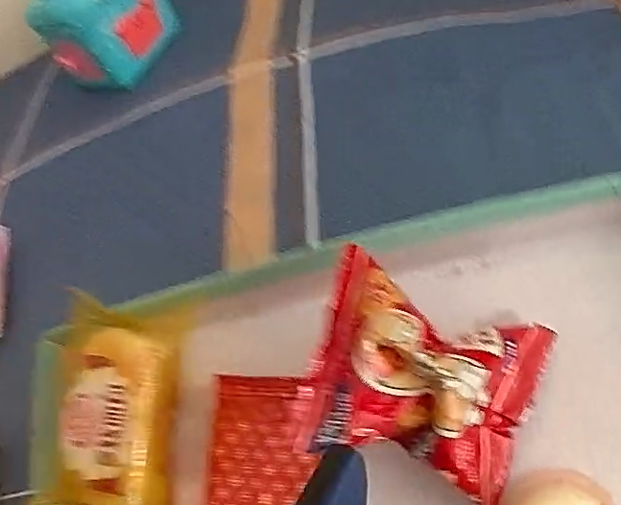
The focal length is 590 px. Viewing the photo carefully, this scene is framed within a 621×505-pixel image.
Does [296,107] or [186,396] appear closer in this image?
[186,396]

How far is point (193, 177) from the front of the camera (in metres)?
0.325

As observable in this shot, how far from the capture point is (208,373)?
0.258m

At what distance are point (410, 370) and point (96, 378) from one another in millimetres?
122

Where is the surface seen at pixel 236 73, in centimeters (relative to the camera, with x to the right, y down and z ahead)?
(-5.1, -11.1, 36.2)

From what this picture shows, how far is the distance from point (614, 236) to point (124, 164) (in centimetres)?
28.1

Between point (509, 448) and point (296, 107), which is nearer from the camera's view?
point (509, 448)

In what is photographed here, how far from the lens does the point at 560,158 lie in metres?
0.255

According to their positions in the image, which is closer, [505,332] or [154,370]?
[505,332]

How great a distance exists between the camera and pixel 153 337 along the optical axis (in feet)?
0.756

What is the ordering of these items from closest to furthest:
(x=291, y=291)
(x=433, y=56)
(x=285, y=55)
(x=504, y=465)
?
(x=504, y=465), (x=291, y=291), (x=433, y=56), (x=285, y=55)

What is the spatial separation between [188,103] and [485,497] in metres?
0.289

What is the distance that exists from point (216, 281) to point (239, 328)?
0.091 ft

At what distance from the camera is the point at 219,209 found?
30.7 centimetres

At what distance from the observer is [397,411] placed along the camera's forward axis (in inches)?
6.98

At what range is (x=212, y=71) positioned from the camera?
374mm

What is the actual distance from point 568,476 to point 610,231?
10.6cm

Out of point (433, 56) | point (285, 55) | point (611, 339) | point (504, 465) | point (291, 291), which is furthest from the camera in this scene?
point (285, 55)

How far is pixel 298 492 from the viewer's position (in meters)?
0.207

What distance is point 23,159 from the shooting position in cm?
40.5

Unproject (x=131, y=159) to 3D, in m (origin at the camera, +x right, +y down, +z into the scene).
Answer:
(-0.114, -0.057, 0.354)

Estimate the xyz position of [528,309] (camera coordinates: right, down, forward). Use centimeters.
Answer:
(8.6, 2.3, 22.3)

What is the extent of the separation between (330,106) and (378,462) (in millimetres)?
191
